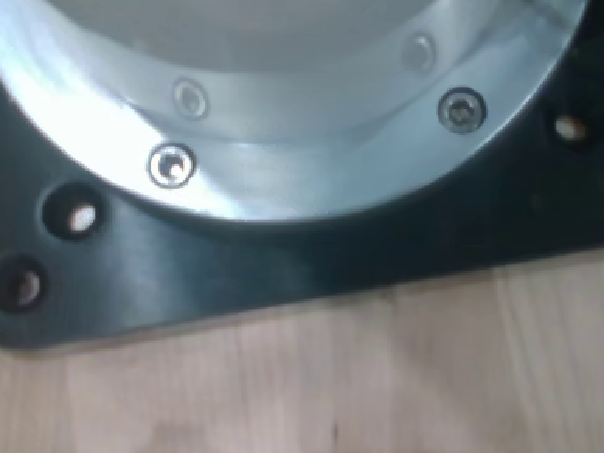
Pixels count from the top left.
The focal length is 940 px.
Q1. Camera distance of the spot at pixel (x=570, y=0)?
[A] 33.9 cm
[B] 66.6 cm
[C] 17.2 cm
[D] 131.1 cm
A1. C

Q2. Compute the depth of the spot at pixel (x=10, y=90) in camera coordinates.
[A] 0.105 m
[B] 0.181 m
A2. B

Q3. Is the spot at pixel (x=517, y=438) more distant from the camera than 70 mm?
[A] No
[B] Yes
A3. B

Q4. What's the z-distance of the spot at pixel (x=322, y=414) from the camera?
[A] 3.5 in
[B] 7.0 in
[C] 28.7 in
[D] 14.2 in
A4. B

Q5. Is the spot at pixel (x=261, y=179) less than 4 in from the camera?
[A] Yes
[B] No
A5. B

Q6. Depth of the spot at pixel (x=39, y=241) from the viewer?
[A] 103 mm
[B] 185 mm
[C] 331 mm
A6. B

